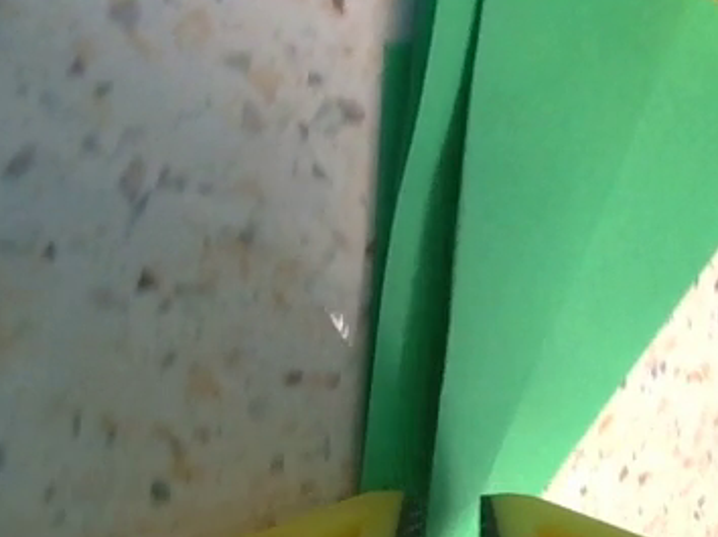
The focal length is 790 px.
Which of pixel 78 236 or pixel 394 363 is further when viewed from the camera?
pixel 394 363

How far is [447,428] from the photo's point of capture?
0.330 ft

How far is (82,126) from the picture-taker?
2.67 inches

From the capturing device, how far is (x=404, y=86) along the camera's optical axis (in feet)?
0.272

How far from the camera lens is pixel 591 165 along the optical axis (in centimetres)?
10.0

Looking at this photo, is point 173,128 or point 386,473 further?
point 386,473

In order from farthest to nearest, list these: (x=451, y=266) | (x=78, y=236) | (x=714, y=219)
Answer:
(x=714, y=219) > (x=451, y=266) > (x=78, y=236)

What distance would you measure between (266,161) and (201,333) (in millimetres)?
18

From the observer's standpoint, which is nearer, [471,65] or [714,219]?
[471,65]

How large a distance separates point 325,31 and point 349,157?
13mm

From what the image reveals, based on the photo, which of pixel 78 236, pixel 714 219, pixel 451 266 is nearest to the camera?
pixel 78 236

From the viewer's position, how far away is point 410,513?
86mm

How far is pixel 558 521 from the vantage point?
7.9cm

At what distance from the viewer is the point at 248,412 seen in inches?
3.39

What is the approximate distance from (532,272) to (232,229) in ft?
0.136

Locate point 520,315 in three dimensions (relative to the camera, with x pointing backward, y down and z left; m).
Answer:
(-0.102, 0.006, -0.021)

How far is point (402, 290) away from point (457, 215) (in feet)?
0.035

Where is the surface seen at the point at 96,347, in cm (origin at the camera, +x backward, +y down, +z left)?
(-7.5, 0.7, 2.4)

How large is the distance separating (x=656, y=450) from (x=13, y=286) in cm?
10.7

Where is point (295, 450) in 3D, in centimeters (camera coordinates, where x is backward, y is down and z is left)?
(-9.1, 2.0, 0.7)

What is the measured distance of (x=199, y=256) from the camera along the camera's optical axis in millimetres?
77

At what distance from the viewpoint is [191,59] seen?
2.78 inches
